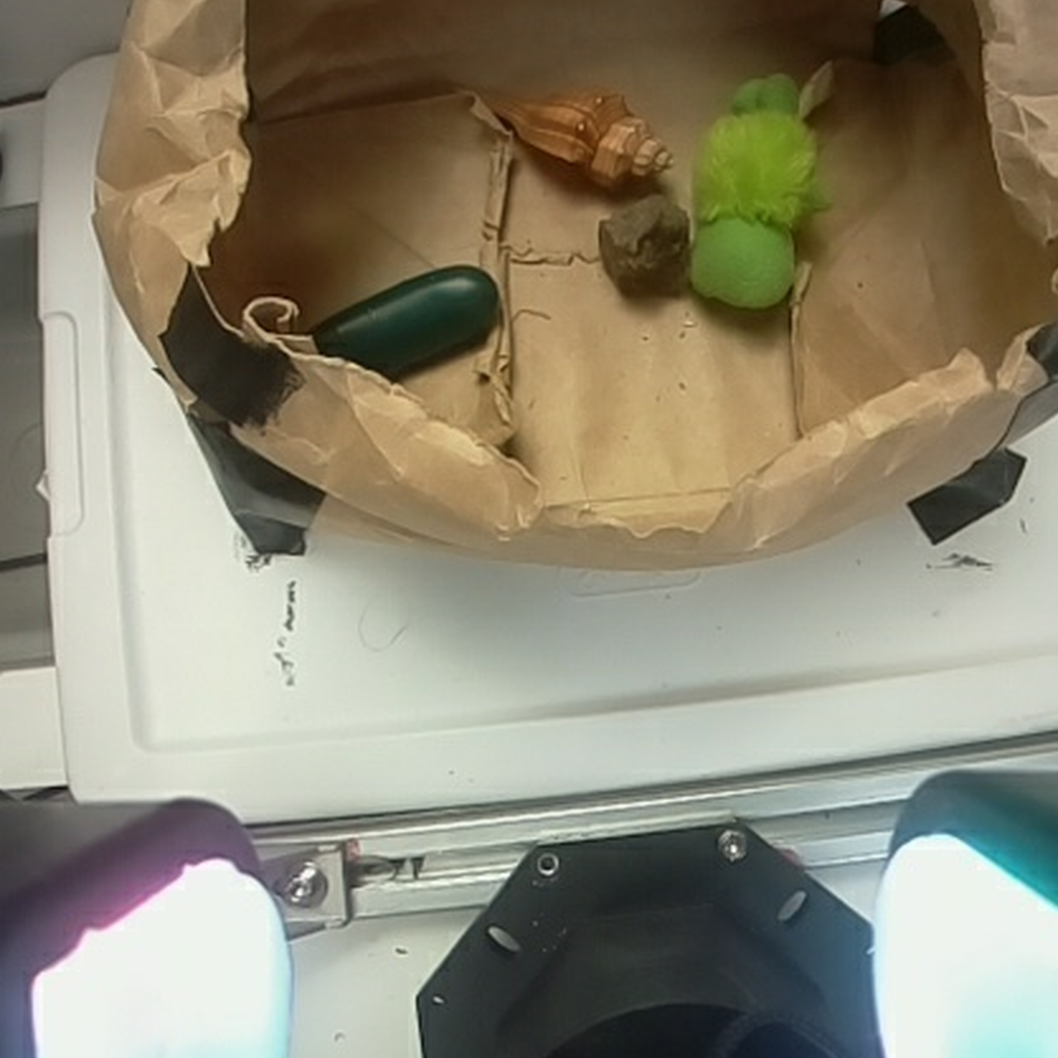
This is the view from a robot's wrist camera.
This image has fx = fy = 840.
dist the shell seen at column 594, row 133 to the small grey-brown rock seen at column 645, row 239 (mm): 44
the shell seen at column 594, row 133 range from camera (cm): 28.2
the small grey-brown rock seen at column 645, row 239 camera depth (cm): 27.5
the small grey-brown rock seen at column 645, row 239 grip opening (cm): 3.0
